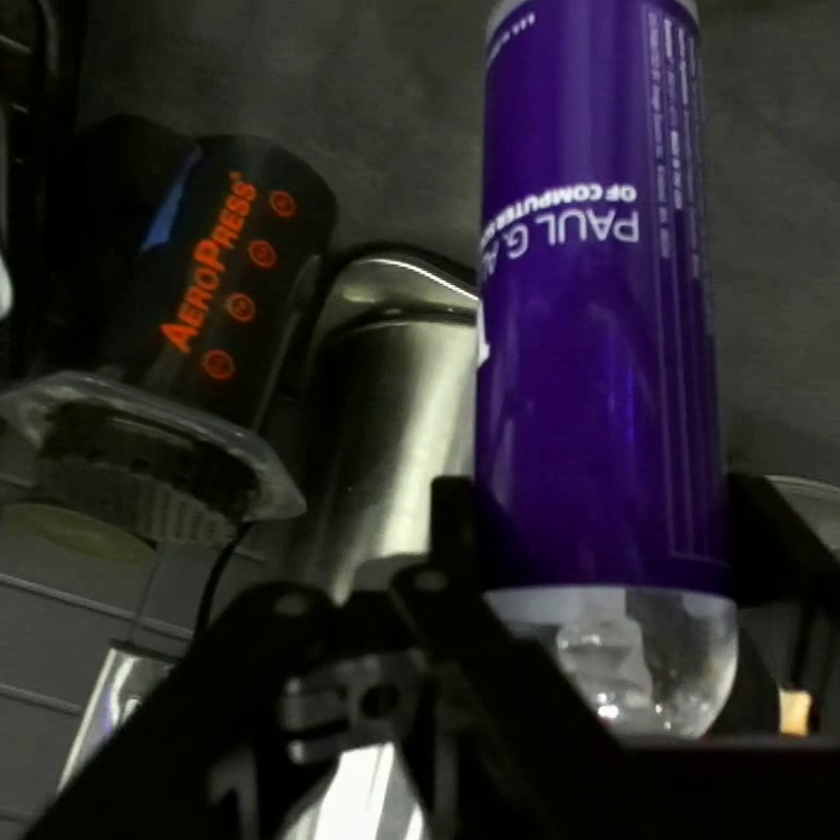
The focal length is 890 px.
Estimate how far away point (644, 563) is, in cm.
12.6
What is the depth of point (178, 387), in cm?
28.4
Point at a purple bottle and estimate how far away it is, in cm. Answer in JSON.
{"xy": [601, 475], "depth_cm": 13.0}
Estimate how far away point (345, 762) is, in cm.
32.0
